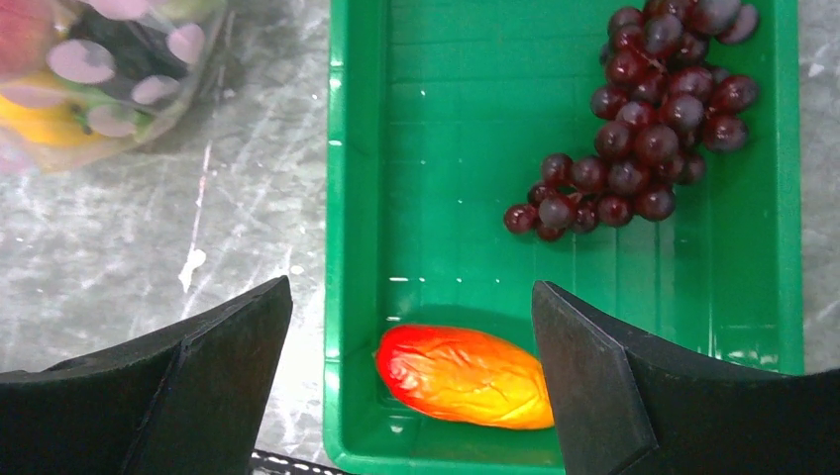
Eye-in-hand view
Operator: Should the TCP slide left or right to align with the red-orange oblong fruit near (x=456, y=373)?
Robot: Right.
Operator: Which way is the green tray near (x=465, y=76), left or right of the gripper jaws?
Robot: Right.
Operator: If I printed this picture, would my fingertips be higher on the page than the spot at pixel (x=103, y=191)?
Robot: No.
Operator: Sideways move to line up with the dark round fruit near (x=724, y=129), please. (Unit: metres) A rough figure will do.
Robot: 0.16m to the right.
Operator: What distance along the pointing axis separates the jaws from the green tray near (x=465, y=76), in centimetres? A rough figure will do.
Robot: 19cm.
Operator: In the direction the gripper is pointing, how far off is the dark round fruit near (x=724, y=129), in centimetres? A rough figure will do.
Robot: 10cm.
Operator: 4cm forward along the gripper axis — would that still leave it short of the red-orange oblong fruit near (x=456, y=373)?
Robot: No.
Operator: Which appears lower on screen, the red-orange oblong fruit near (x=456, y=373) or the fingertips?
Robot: The red-orange oblong fruit near (x=456, y=373).
